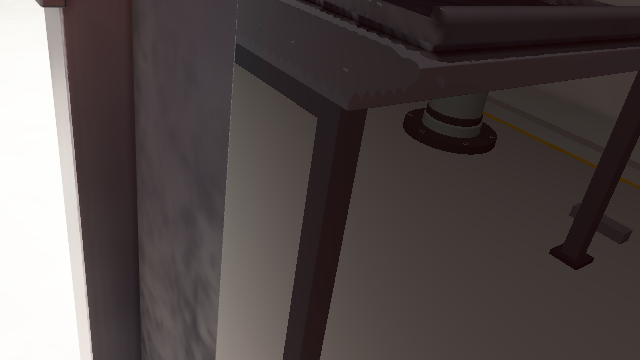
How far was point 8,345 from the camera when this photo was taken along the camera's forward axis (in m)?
1.265

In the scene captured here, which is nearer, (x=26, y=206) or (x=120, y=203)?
(x=120, y=203)

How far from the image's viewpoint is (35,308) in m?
1.377

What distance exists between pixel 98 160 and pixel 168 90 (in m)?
0.103

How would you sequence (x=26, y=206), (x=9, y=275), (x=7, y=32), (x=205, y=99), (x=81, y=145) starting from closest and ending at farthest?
(x=205, y=99) < (x=81, y=145) < (x=9, y=275) < (x=26, y=206) < (x=7, y=32)

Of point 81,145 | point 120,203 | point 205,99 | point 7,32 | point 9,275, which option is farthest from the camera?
point 7,32

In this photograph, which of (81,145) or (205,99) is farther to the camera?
(81,145)

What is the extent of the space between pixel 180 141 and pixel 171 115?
18mm

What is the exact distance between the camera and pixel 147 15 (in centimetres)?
34.1

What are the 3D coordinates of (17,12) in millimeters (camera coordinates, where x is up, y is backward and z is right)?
(1144, -3689, -2065)

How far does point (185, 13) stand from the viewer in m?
0.294

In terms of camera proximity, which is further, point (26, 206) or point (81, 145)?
point (26, 206)

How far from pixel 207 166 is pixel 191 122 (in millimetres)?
29

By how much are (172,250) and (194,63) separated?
0.149 meters

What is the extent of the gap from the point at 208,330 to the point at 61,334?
1.144 meters

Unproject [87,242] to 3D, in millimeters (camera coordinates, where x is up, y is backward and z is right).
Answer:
(-49, -426, -183)

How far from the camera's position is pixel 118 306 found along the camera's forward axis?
474mm

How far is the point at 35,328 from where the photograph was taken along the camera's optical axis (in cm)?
132.0

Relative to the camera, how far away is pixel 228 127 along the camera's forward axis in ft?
0.909

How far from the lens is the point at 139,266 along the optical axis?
46.5 cm

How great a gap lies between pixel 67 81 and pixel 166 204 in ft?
0.343

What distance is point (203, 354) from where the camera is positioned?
1.220 ft

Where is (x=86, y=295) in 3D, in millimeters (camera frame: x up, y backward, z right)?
(-96, -449, -194)
